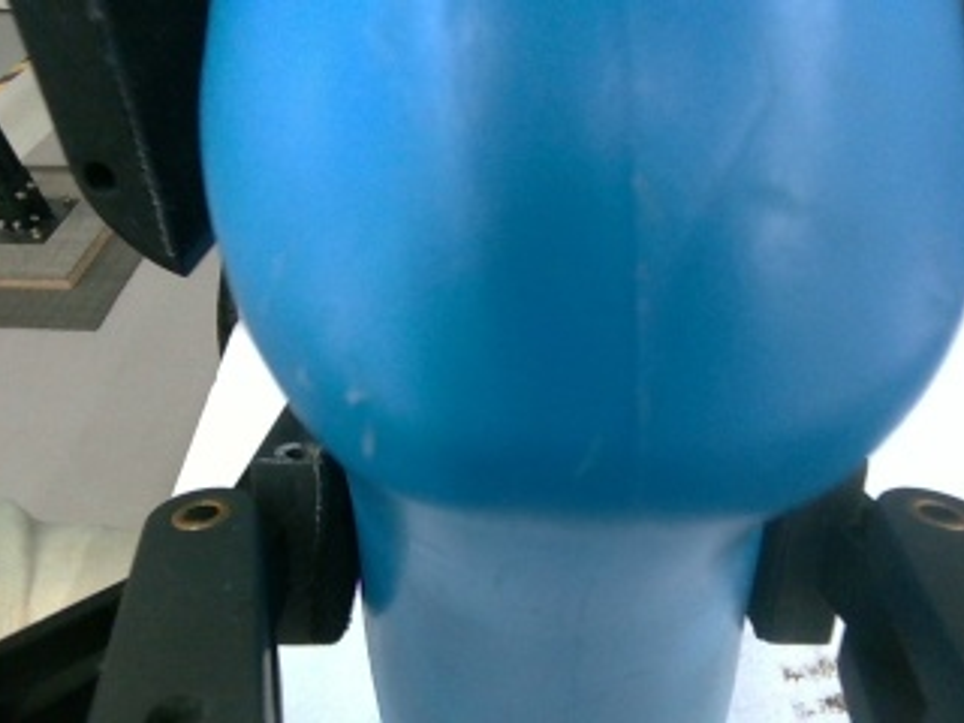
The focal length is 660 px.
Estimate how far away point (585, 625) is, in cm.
6.9
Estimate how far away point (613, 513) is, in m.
0.056
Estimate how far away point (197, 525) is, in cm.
7.0
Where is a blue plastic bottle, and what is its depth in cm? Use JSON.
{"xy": [582, 254], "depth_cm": 4.6}
